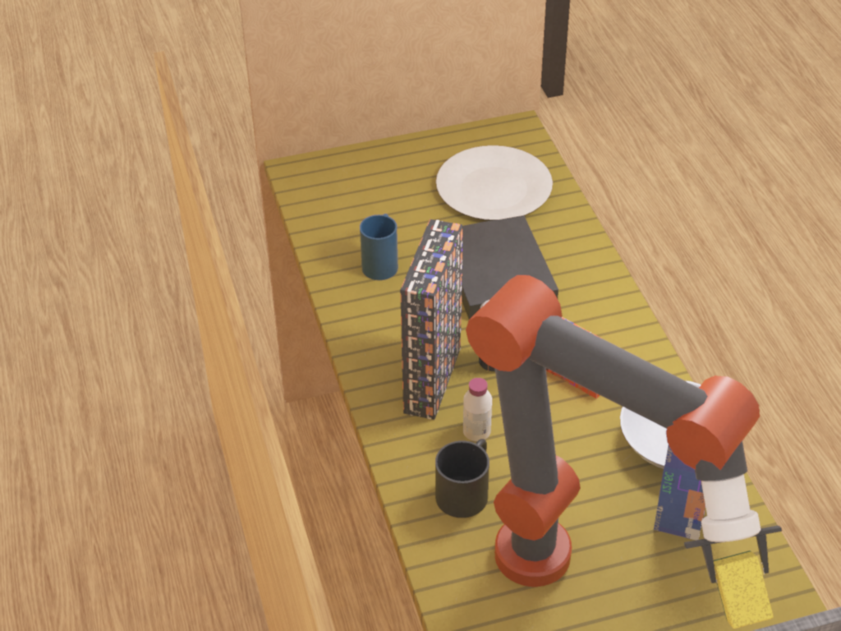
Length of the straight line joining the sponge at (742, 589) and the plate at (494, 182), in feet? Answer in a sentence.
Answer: I'd say 3.9 ft.
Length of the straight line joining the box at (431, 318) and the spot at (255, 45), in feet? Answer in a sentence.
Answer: I'd say 2.6 ft.
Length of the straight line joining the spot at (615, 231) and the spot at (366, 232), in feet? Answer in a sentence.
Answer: I'd say 4.5 ft.
